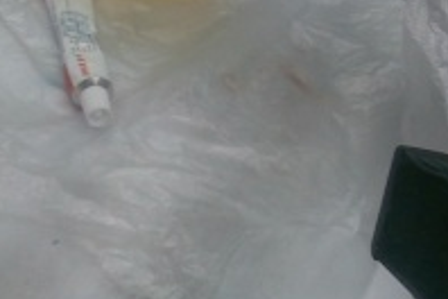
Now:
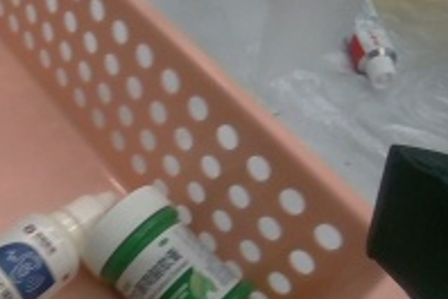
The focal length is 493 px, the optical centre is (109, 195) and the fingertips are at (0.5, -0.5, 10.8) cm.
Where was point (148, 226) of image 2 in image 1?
out of view
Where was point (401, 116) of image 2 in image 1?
[129, 155]
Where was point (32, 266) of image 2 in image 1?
out of view
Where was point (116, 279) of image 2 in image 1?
out of view
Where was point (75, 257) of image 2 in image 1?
out of view
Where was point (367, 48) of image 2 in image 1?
[75, 80]
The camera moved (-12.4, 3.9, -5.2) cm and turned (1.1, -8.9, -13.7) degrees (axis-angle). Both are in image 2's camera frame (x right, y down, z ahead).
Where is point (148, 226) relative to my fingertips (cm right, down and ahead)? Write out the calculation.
Same point in image 1: out of view, so can't triangulate
Depth ≈ 17.6 cm
Right of the camera = (x − centre x) × depth ÷ focal length = (148 − 109) × 17.6 ÷ 493 = 1.4 cm
Down from the camera = (y − centre y) × depth ÷ focal length = (226 − 195) × 17.6 ÷ 493 = 1.1 cm
Offset = (right, down, depth) − fingertips = (1.4, 1.1, 17.6) − (0.5, -0.5, 10.8) = (0.9, 1.6, 6.8) cm
Between the fingers? no
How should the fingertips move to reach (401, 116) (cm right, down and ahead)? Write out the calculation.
Same point in image 1: (129, 155)
Lens distortion: small
With the camera's turn undone = (129, 155) rotated by (-1.1, 8.9, 13.7) degrees = (214, 179)
Parallax in x = 214 − 401 = -187 px
Pixels from centre = 214 − 109 = 105 px
Depth = (focal length × move right − pixels from centre × move ahead) ÷ parallax = (493 × (-12.4) − 105 × (-5.2)) ÷ (-187) = (-6113.2 − (-546)) ÷ (-187) = -5567.2 ÷ (-187) = 29.8 cm
Right of the camera ≈ 17.9 cm
Down from the camera ≈ -4.8 cm
Offset = (right, down, depth) − fingertips = (17.9, -4.8, 29.8) − (0.5, -0.5, 10.8) = (17.4, -4.3, 19.0) cm
Between the fingers? no
